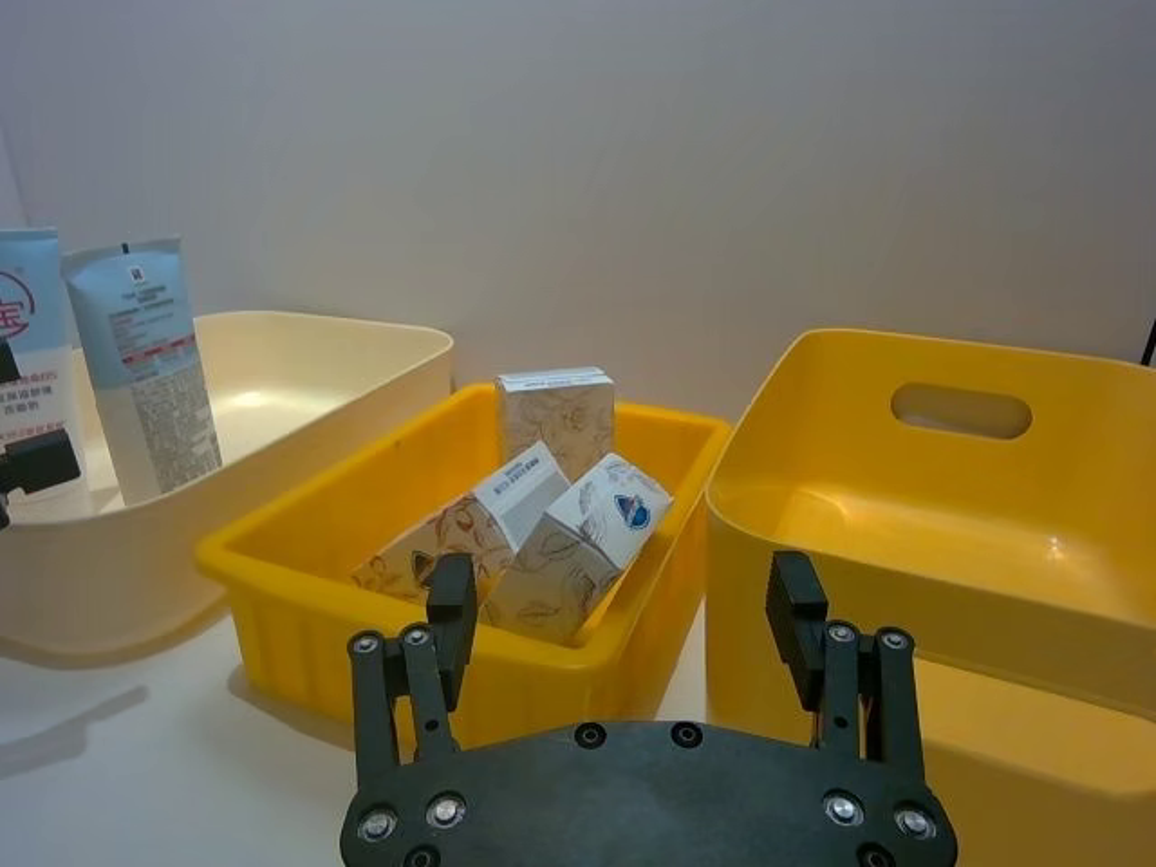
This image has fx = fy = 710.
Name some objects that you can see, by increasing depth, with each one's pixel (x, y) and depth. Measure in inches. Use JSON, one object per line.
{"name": "yellow plastic basket", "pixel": [286, 566], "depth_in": 12.8}
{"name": "blue white squeeze tube", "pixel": [132, 309], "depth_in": 14.0}
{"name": "blue white squeeze tube", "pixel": [33, 302], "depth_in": 15.3}
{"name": "yellow plastic basket", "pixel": [996, 506], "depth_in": 17.6}
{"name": "cream plastic bin", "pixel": [291, 396], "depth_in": 24.9}

